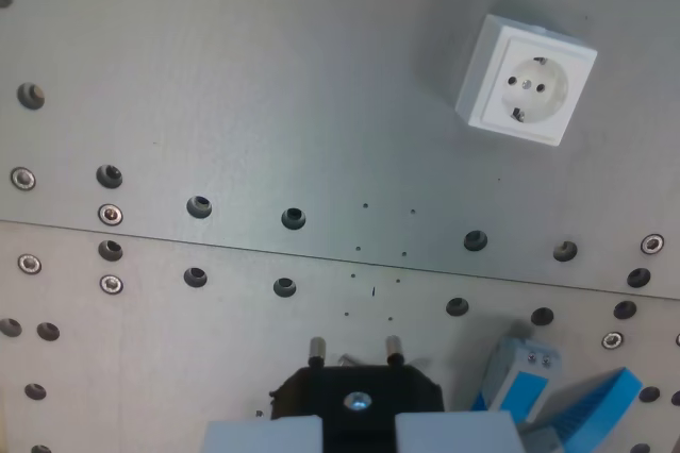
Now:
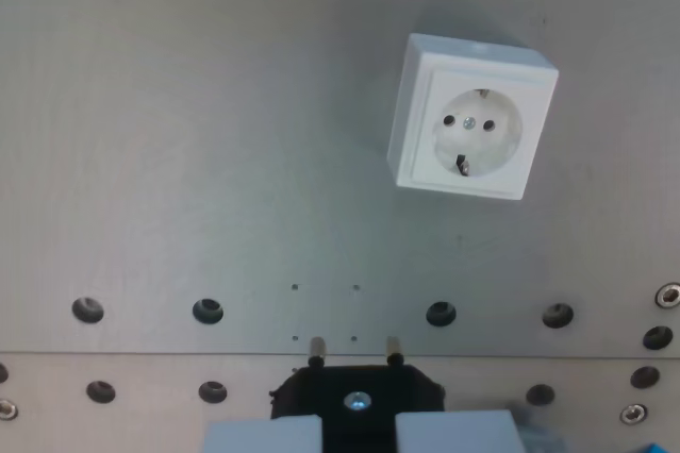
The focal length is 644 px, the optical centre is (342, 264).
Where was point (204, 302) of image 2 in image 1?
[291, 211]
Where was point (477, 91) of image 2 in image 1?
[537, 60]
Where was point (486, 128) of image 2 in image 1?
[538, 89]
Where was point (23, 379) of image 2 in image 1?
[135, 259]
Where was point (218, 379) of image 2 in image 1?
[291, 276]
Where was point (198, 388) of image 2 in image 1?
[274, 283]
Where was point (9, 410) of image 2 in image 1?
[115, 286]
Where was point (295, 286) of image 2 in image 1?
[365, 205]
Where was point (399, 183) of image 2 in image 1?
[470, 123]
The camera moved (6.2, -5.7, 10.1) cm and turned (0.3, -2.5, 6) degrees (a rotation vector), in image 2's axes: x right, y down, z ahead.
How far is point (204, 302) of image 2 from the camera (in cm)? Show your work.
Match in image 1: (291, 211)
Lens distortion: small
Without the rotation = (291, 211) rotated by (-0.3, 2.5, -6) degrees = (314, 219)
Shift in x = 314 - 204 = 110 px
Pixels from centre = 314 - 342 = -28 px
Depth = (focal length * move right - pixels from centre * move ahead) / shift = (644 * 6.2 - (-28) * 10.1) / 110 = (3992.8 - (-282.8)) / 110 = 4275.6 / 110 = 38.9 cm
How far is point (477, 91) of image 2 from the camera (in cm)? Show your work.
Match in image 1: (537, 60)
Lens distortion: small
Without the rotation = (537, 60) rotated by (-0.3, 2.5, -6) degrees = (545, 40)
Shift in x = 545 - 477 = 68 px
Pixels from centre = 545 - 342 = 203 px
Depth = (focal length * move right - pixels from centre * move ahead) / shift = (644 * 6.2 - 203 * 10.1) / 68 = (3992.8 - 2050.3) / 68 = 1942.5 / 68 = 28.6 cm
